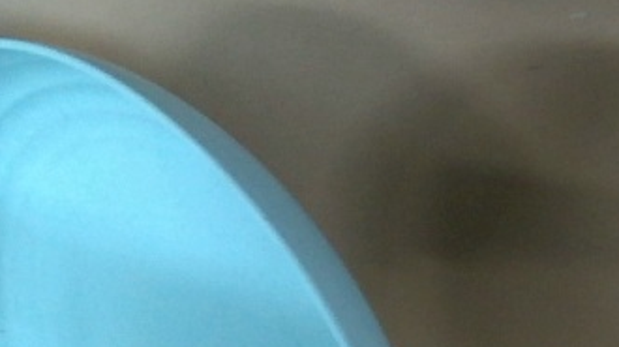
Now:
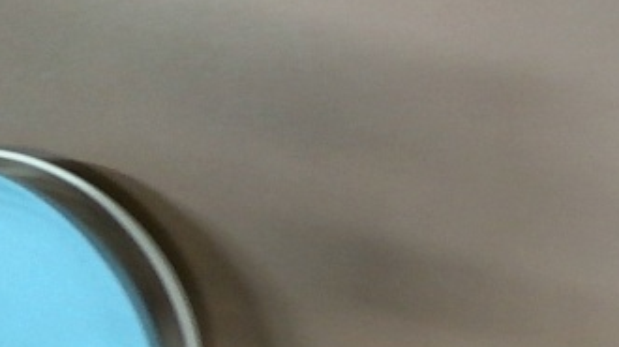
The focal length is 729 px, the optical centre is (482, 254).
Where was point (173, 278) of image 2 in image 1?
hidden
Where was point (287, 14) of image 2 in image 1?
out of view
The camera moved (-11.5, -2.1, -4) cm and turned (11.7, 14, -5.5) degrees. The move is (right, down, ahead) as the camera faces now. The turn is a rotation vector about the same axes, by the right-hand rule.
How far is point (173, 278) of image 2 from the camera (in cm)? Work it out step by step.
Same point in image 1: hidden, so can't triangulate
Depth ~ 32.2 cm
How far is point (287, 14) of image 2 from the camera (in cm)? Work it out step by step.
Same point in image 1: out of view, so can't triangulate
Depth ~ 30.5 cm
